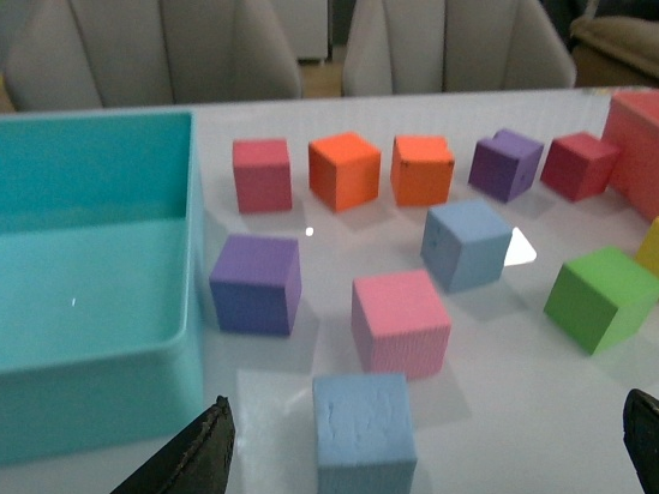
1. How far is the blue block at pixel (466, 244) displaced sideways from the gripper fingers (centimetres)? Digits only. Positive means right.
7.4
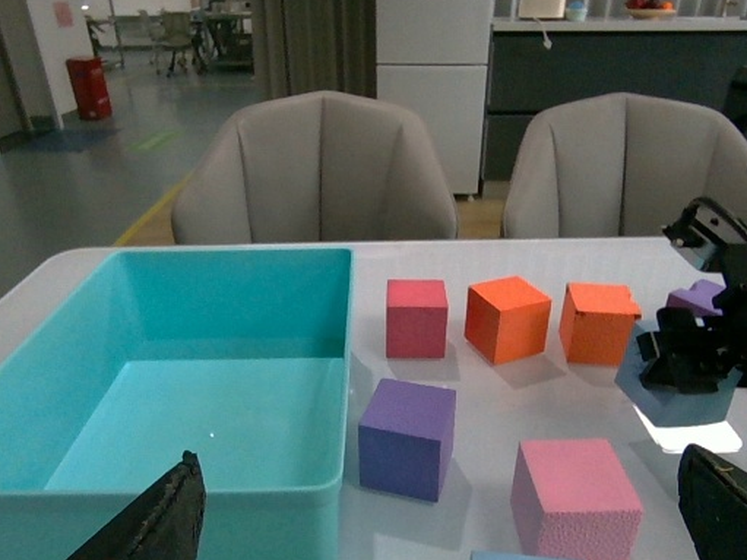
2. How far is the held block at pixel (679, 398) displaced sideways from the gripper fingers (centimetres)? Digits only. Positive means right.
20.1
